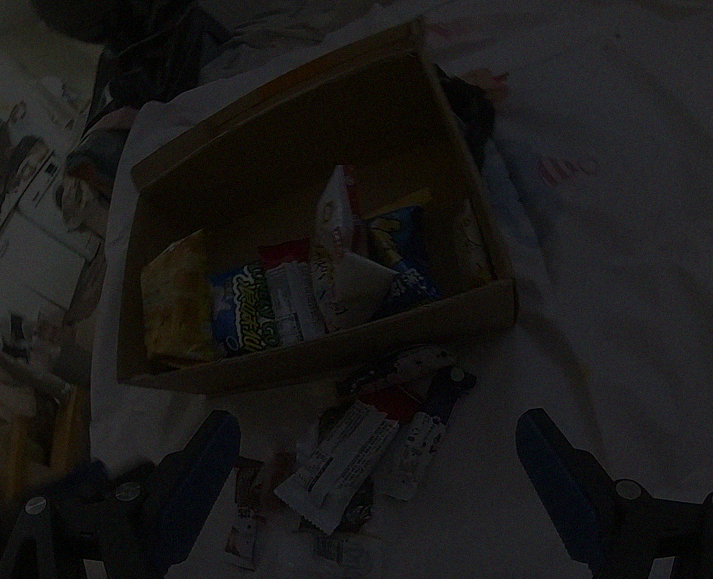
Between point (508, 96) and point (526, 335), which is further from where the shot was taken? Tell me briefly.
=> Point (508, 96) is the more distant one.
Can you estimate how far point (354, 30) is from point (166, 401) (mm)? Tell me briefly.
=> Estimated: 784 millimetres.
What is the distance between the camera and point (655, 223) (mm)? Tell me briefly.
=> 194 millimetres, roughly.
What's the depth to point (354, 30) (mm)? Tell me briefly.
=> 677 millimetres from the camera.
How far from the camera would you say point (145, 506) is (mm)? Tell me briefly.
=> Roughly 64 millimetres.
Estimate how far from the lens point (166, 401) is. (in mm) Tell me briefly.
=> Somewhere near 332 millimetres.
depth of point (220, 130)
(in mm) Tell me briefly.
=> It's roughly 439 millimetres from the lens.
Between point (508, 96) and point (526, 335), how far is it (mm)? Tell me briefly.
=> Approximately 259 millimetres.
